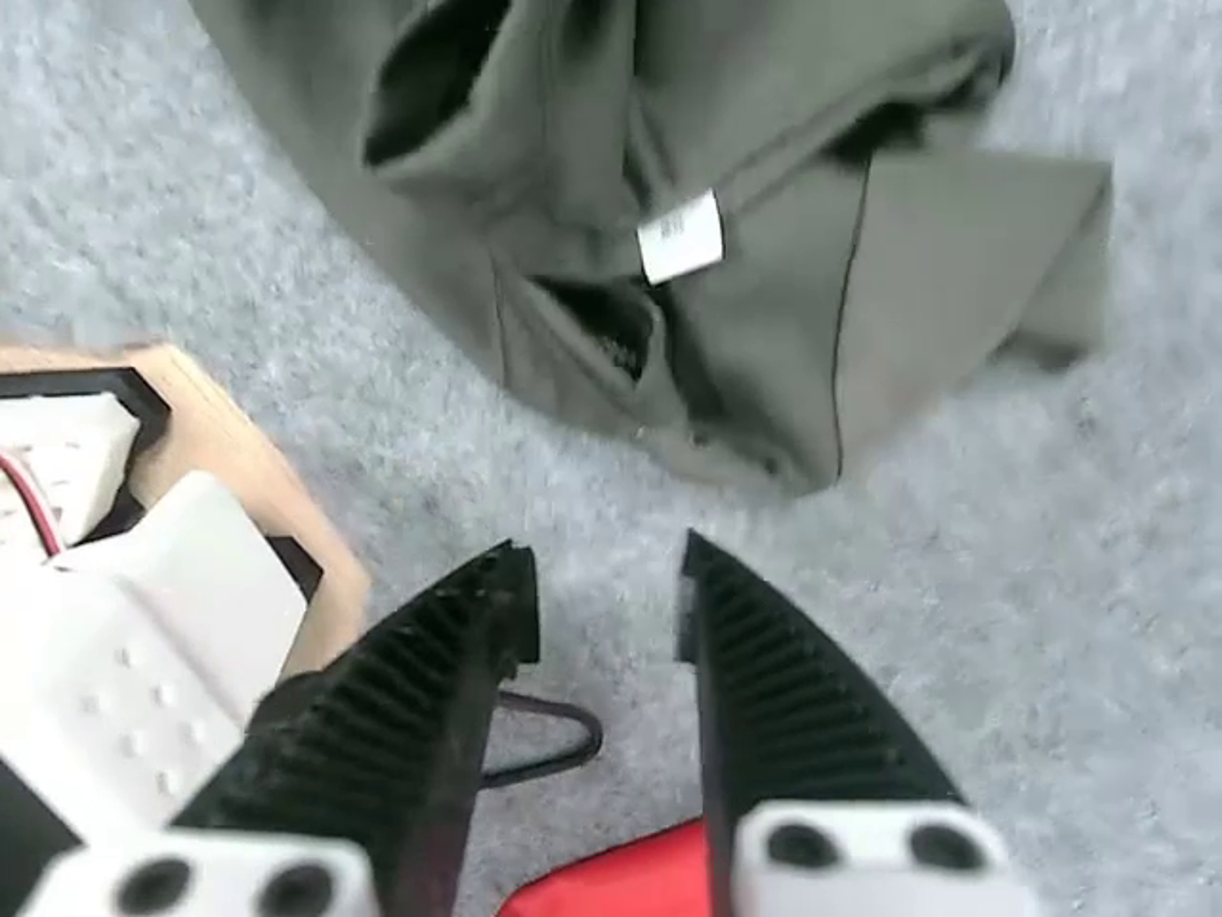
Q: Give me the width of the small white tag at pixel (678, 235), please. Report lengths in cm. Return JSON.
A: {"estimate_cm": 1.8}
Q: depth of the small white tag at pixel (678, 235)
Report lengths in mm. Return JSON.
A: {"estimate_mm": 188}
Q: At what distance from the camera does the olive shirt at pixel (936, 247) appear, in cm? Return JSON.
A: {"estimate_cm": 19.1}
